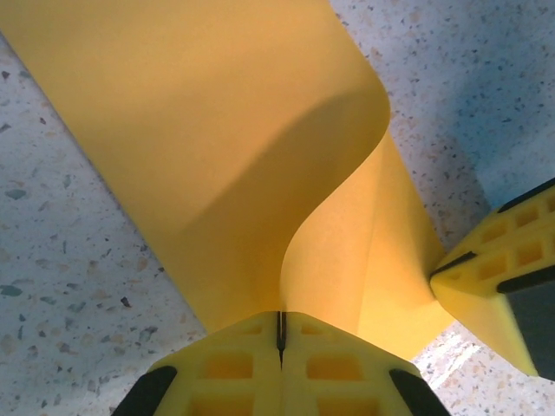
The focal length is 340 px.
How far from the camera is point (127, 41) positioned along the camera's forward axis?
98 millimetres

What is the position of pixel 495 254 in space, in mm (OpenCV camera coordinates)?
(74, 16, 113)

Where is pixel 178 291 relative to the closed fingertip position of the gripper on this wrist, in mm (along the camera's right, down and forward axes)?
(-33, -8, 13)

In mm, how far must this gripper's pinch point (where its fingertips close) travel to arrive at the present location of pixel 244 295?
24

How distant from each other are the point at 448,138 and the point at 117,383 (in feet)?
0.491

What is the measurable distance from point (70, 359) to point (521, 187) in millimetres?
189

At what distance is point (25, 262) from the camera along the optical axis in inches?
3.64

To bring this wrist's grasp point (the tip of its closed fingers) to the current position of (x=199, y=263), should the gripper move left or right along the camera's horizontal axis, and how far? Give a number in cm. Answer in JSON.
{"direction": "left", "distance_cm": 2.6}

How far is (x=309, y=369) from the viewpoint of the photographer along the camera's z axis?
66 millimetres

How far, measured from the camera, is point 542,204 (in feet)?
0.373

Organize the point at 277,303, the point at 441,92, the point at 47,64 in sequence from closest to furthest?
the point at 47,64, the point at 277,303, the point at 441,92

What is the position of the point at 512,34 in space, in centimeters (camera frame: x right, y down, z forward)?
(10.3, -7.6, 14.7)

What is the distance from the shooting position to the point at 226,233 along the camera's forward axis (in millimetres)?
110

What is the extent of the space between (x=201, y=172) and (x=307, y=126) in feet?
0.131

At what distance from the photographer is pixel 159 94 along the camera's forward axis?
10.2cm

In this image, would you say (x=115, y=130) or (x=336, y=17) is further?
(x=336, y=17)

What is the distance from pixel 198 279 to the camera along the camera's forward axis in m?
0.108

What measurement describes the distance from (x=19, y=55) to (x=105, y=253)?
0.058 metres

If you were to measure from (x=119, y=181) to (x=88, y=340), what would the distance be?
48 millimetres

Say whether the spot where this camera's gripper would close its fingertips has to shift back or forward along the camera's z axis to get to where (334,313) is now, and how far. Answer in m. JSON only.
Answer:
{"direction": "forward", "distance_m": 0.023}

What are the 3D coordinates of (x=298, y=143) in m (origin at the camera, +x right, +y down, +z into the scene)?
(0.007, -0.022, 0.117)

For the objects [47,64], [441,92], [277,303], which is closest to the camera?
[47,64]

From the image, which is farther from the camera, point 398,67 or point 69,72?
point 398,67

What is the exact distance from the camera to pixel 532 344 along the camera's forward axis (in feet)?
0.332

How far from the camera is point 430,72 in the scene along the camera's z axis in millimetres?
134

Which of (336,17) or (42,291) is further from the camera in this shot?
(336,17)

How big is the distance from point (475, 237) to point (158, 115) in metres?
0.124
